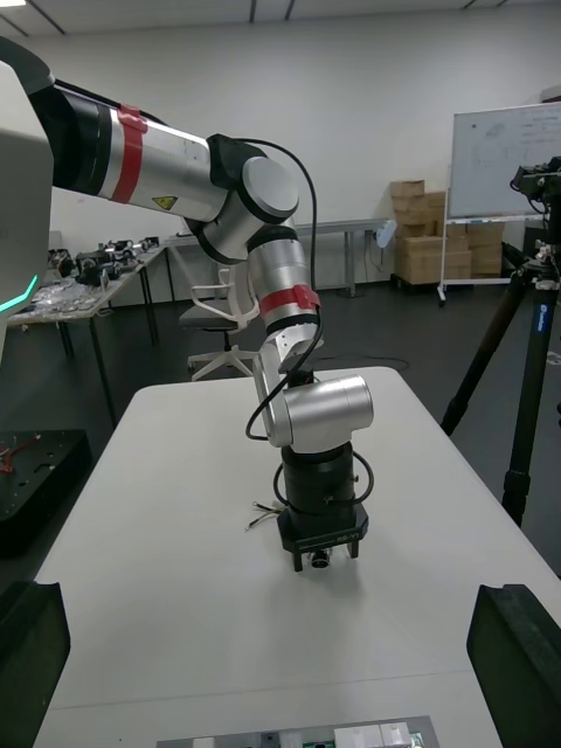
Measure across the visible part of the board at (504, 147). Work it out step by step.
Physical span ≈ 84.9 cm
Endpoints: (504, 109), (504, 214)
Span in the image = 214 - 109 = 105 px
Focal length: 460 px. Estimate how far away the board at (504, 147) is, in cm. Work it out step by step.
Depth = focal length · physical span / span in the image = 460 · 84.9 / 105 = 371.9 cm
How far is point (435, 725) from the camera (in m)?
0.443
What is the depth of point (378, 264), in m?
5.193
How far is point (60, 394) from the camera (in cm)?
307.5
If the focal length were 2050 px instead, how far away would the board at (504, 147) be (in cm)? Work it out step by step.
Depth = focal length · physical span / span in the image = 2050 · 84.9 / 105 = 1657.6 cm
